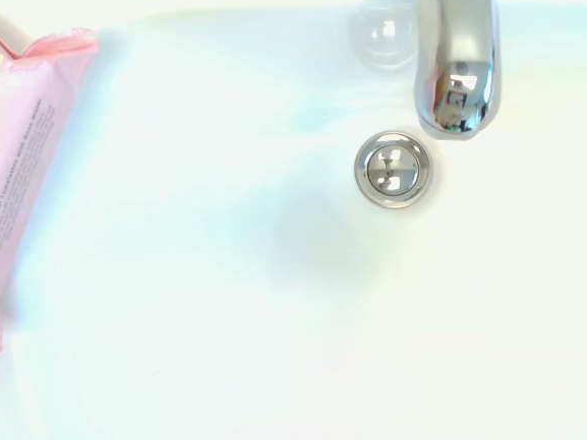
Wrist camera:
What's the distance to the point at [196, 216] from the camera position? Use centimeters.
40.9
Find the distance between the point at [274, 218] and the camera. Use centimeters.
40.6
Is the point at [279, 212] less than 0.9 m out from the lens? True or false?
true
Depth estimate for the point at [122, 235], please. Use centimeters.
40.9
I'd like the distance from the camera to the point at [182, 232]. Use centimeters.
40.9
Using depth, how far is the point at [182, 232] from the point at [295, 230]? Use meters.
0.076
